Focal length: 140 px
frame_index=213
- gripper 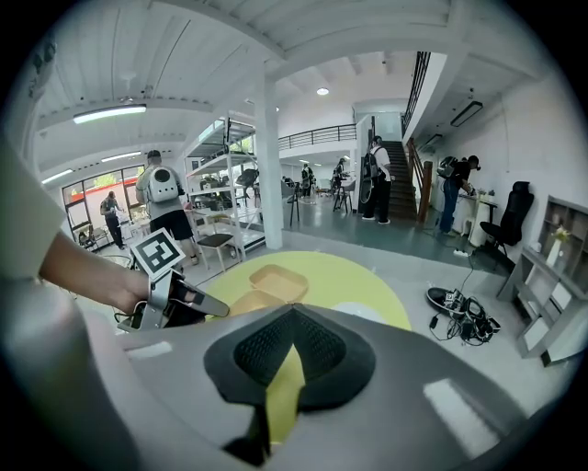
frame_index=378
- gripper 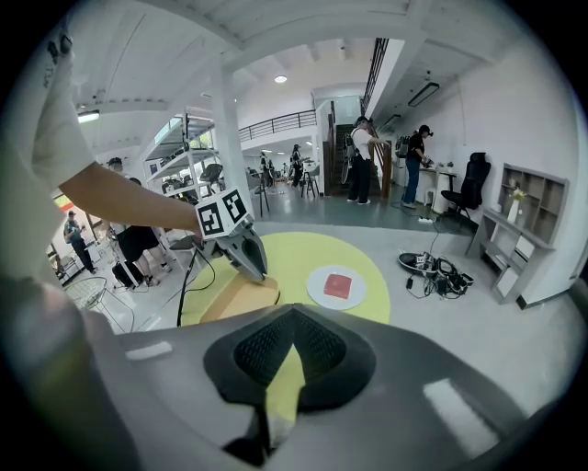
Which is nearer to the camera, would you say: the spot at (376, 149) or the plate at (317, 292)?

the plate at (317, 292)

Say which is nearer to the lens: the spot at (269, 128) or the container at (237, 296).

the container at (237, 296)

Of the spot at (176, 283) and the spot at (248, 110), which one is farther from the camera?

the spot at (248, 110)

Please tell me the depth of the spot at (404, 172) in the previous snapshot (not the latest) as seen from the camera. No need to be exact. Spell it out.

three hundred twenty-seven centimetres

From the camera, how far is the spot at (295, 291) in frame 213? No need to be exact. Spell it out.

forty centimetres

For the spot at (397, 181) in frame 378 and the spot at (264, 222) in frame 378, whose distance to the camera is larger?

the spot at (397, 181) in frame 378

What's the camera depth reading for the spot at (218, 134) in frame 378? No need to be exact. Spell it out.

one hundred forty-four centimetres

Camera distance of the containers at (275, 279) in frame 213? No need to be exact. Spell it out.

forty-five centimetres

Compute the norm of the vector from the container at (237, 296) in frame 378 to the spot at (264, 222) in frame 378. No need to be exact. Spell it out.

one hundred eighty-three centimetres

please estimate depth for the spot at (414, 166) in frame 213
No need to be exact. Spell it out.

two hundred eighty-nine centimetres

